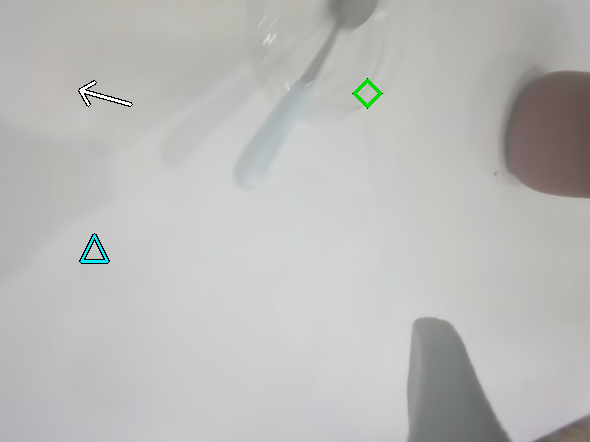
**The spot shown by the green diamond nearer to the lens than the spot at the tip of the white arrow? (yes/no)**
No

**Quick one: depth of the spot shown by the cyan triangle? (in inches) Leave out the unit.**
9.3

